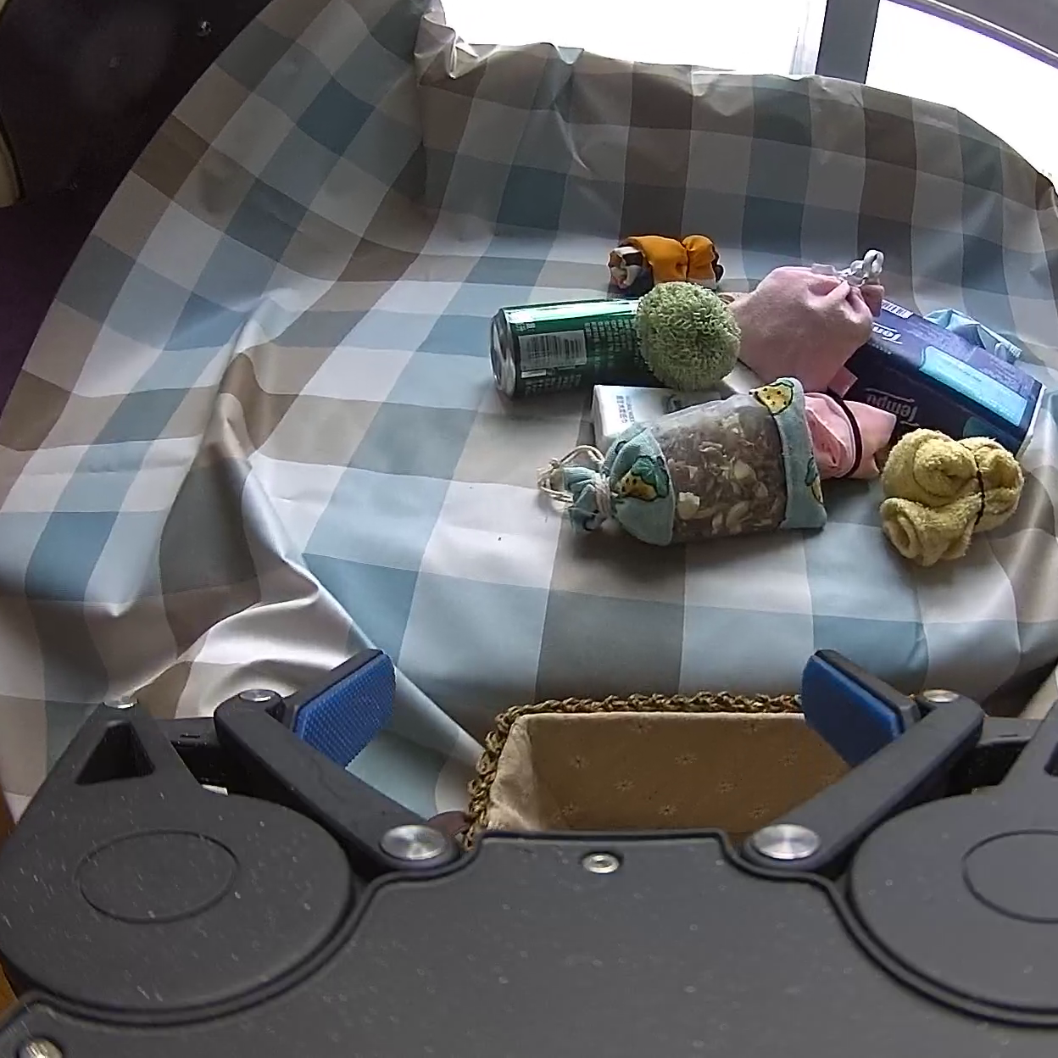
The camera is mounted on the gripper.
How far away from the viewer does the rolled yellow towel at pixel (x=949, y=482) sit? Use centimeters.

30.0 cm

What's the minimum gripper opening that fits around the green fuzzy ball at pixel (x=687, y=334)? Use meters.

0.058 m

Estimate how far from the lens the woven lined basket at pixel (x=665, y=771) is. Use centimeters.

25.9 cm

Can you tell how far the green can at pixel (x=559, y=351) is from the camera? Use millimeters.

364 mm

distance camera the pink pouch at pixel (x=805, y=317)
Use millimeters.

337 mm

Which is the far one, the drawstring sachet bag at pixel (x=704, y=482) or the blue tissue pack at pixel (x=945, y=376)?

the blue tissue pack

